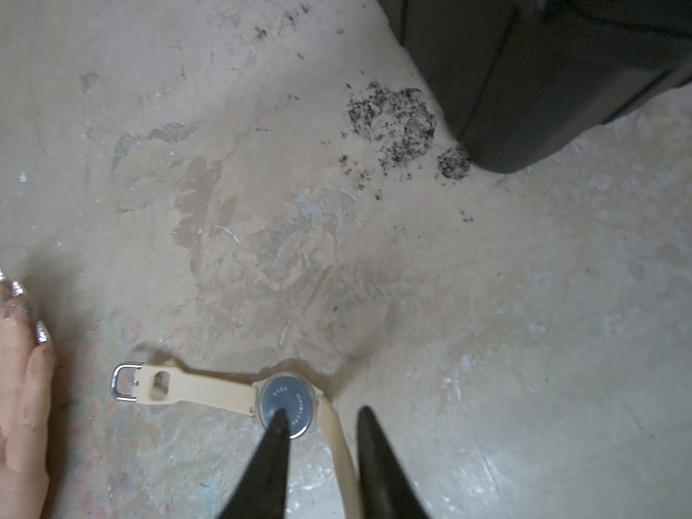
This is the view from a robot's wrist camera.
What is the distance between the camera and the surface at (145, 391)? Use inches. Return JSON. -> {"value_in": 6}
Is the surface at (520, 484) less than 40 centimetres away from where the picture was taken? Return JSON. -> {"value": true}
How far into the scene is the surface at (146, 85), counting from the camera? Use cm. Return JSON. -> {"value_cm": 21}
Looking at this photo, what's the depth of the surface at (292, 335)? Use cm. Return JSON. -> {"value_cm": 17}
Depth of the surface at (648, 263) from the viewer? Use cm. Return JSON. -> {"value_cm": 16}
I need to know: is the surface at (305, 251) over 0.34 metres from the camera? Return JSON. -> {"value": false}
